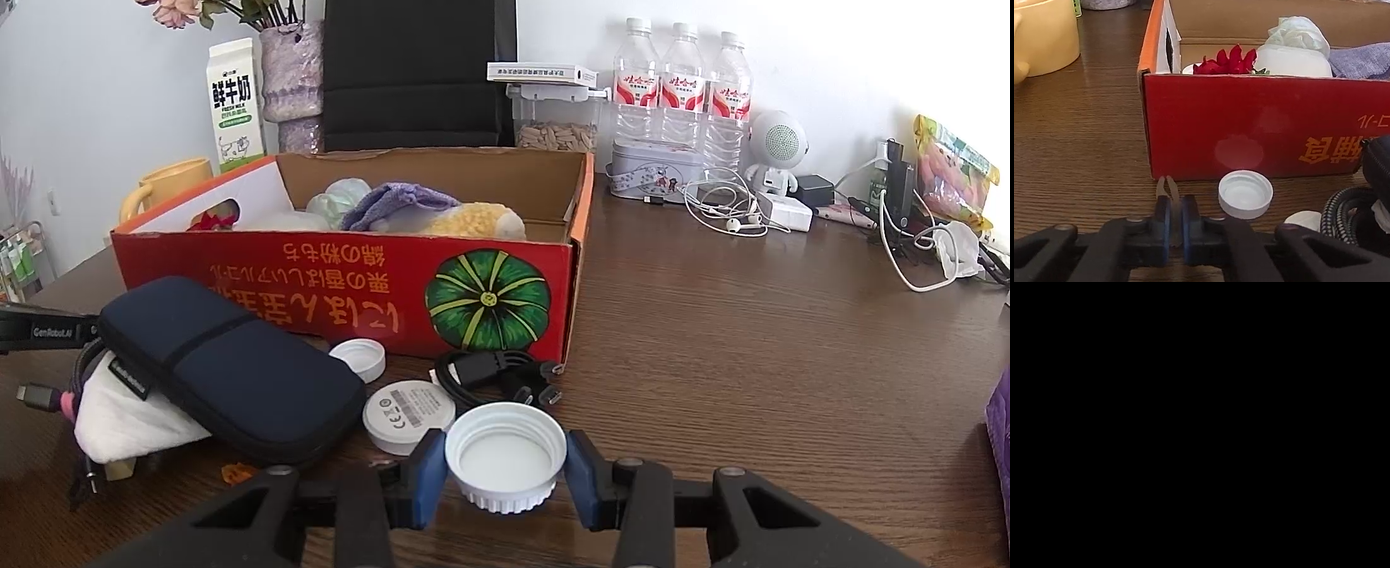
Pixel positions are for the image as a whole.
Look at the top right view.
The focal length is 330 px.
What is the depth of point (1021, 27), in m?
0.278
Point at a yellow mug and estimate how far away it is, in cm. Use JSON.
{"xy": [1033, 36], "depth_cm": 29.0}
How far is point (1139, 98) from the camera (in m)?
0.274
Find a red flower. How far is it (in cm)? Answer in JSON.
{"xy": [1229, 61], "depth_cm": 20.7}
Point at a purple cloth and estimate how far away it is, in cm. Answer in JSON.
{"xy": [1386, 58], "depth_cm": 21.9}
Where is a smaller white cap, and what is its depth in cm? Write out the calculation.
Pixel: (1245, 195)
Edge pixels: (1218, 191), (1272, 198)
Apparent size = √((1272 - 1218)² + (198 - 191)²) = 54 px
Physical size ≈ 3.0 cm
Depth = focal length × physical size / apparent size = 330 × 3.0 / 54 = 18.3 cm
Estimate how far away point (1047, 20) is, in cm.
29.1
